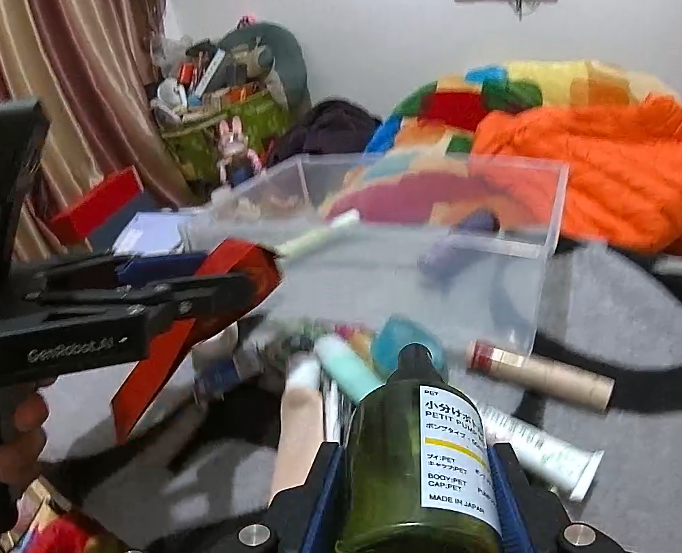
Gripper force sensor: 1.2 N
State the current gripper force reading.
The gripper force sensor reads 1.2 N.

the green pump bottle at (420,500) vs the white squeeze tube at (547,447), which is further away
The white squeeze tube, by depth.

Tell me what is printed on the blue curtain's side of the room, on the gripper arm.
The curtain is brownish and striped rather than blue, and the arm at that side reads "GenRobot.AI".

Checking: how far is the grey mat at (658,418) from my camera right now?
Roughly 6.5 inches from the viewpoint.

what depth is the surface at (479,547) at
About 2.9 inches from the camera.

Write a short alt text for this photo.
Gripper holding a bottle near a clear bin

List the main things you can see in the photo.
Clear bin, labelled bottle, tubes, orange blanket, curtain, gripper

